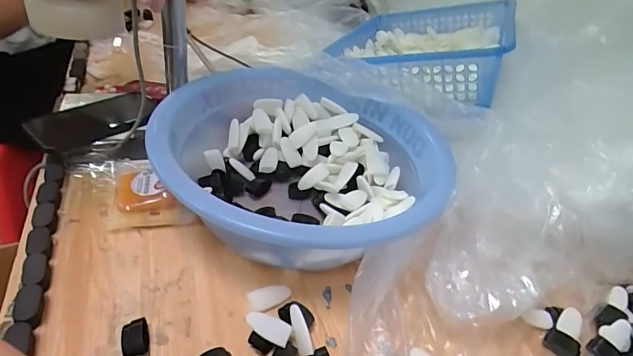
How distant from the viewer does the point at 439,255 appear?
1.352 feet

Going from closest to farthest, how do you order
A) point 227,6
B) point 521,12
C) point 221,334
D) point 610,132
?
point 221,334, point 610,132, point 521,12, point 227,6

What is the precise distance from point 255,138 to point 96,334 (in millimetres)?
326

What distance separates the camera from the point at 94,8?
0.47 m

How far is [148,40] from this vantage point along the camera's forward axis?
86.8 cm

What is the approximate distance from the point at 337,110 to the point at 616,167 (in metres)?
0.38

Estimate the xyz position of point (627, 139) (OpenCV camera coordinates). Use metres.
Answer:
(0.405, -0.050, 0.525)

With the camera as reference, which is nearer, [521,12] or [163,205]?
[163,205]

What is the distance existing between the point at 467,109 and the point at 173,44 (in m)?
0.41

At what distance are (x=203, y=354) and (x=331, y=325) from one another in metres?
0.12

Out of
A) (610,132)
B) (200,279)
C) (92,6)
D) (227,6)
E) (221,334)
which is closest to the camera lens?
(221,334)

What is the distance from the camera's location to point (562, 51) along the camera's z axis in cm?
61.7

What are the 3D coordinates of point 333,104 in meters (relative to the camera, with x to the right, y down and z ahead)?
(0.025, -0.111, 0.609)

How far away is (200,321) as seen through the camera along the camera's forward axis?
1.256ft

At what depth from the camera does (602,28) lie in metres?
0.65

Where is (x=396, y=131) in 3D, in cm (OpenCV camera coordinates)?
(11.7, -6.8, 59.2)

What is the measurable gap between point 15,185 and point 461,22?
1.07m

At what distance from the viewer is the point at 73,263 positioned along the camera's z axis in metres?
0.42

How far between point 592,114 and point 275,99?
431mm

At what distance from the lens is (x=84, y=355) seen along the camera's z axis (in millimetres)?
342

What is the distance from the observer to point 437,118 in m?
0.58

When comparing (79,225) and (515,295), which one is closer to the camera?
(515,295)
